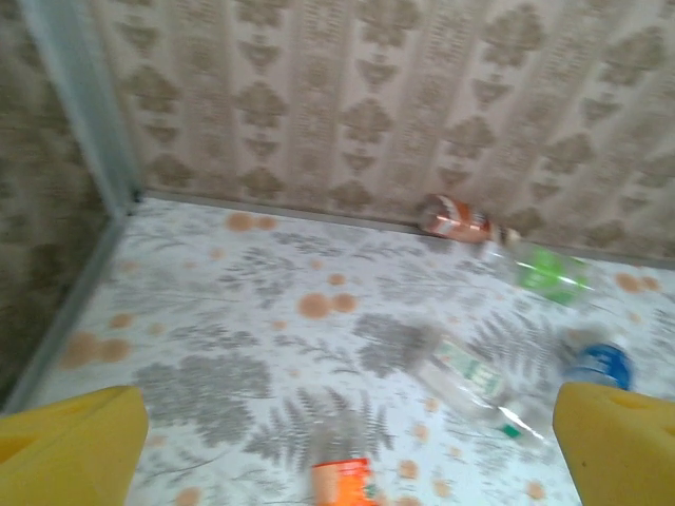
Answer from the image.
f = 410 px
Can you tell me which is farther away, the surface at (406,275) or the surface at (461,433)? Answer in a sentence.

Between the surface at (461,433) and the surface at (406,275), the one that lies farther from the camera is the surface at (406,275).

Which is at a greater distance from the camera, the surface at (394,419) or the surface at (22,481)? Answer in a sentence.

Depth comparison of the surface at (394,419) and the surface at (22,481): the farther is the surface at (394,419).

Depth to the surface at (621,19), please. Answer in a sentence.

The surface at (621,19) sits 43.2 centimetres from the camera.

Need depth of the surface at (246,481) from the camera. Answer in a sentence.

Looking through the camera, the surface at (246,481) is about 40.6 centimetres away.

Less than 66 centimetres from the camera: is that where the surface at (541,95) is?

Yes

